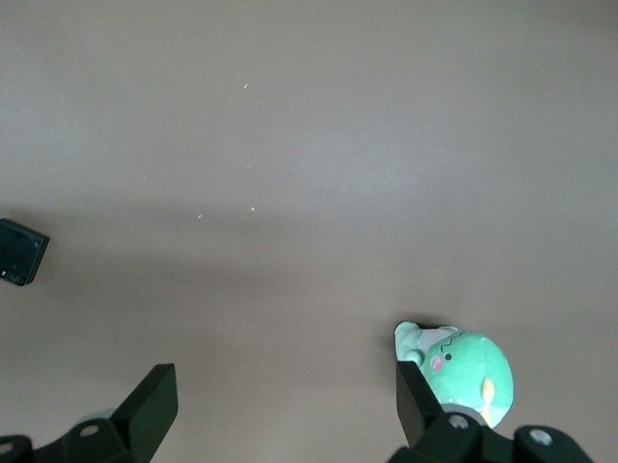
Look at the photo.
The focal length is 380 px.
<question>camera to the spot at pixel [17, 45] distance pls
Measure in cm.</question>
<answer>Estimated at 53.5 cm.</answer>
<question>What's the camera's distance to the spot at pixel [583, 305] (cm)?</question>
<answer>The camera is 59.7 cm from the spot at pixel [583, 305].</answer>
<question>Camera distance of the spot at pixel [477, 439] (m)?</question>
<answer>Maybe 0.097 m.</answer>
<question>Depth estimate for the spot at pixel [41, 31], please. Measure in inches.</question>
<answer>21.0 in from the camera.</answer>
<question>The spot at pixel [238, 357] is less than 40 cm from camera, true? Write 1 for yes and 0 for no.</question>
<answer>0</answer>
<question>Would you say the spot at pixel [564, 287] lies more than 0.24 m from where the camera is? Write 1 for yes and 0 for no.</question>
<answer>1</answer>
